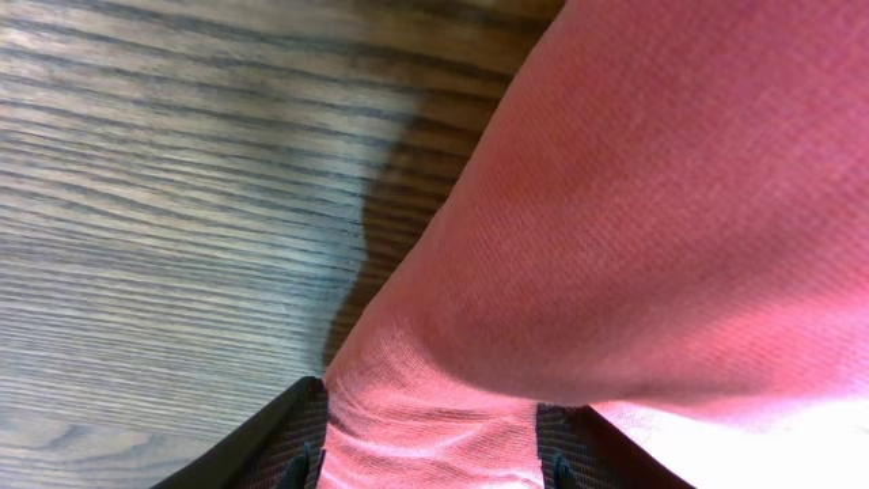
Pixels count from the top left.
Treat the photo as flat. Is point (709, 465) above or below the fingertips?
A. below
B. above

A.

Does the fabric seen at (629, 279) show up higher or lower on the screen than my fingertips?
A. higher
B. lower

A.

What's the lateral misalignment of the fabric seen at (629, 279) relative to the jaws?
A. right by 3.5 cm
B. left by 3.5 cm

A.

